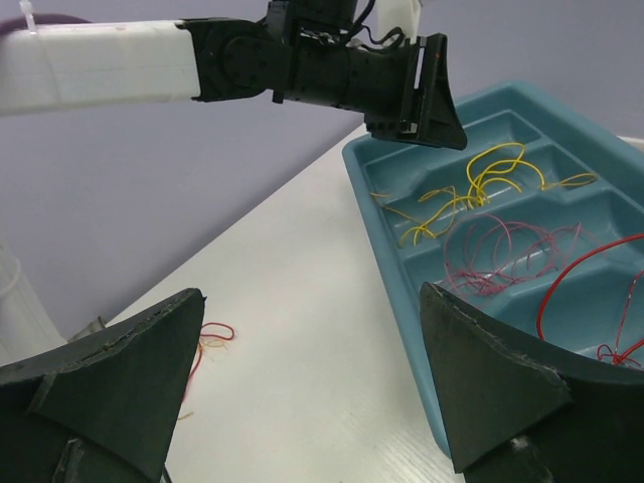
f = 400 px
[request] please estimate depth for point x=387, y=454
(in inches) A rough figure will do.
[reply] About 15 in from the camera.
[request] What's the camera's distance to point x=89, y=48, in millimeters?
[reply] Close to 269 mm.
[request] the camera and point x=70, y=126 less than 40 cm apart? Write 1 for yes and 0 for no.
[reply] 0
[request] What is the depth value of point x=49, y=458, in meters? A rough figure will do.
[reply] Around 0.07 m.
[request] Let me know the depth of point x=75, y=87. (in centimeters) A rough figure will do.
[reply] It's about 28 cm away.
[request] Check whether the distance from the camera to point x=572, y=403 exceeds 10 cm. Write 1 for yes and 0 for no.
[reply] 0
